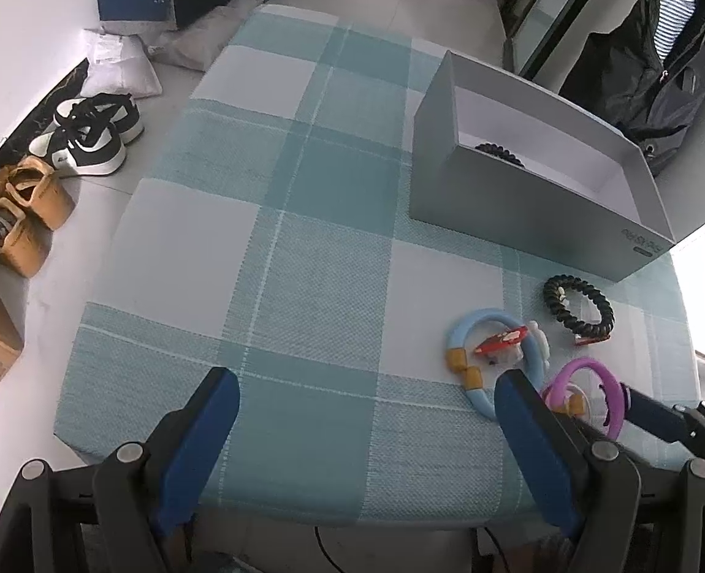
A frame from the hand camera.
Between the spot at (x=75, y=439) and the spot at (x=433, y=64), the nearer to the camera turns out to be the spot at (x=75, y=439).
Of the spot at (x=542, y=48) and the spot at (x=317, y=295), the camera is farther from the spot at (x=542, y=48).
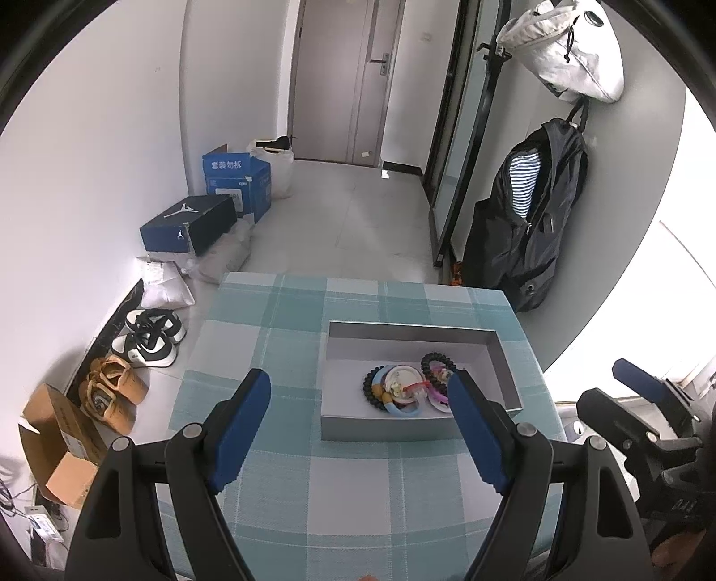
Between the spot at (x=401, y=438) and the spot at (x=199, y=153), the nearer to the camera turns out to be the spot at (x=401, y=438).
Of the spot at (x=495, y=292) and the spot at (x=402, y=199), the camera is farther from the spot at (x=402, y=199).
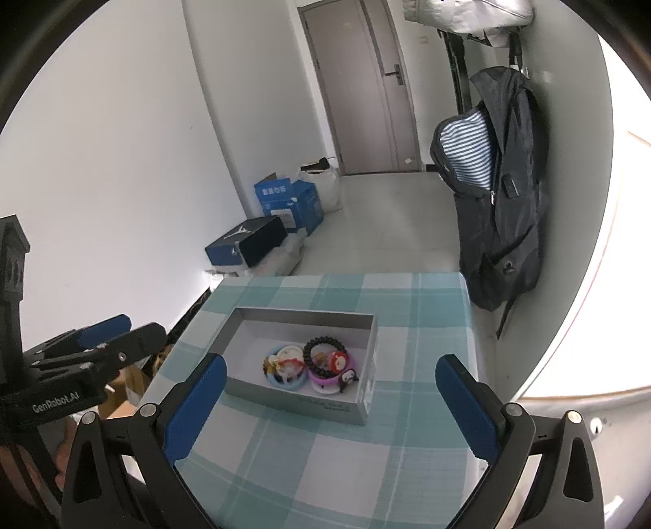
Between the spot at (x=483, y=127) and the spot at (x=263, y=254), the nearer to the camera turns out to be the spot at (x=483, y=127).
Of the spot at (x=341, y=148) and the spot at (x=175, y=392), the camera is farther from the spot at (x=341, y=148).
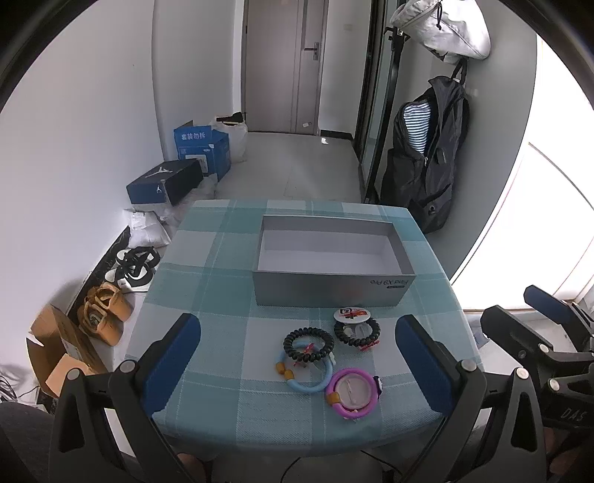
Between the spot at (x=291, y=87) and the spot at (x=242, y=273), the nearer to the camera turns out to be the spot at (x=242, y=273).
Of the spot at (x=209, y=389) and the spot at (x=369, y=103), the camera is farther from the spot at (x=369, y=103).
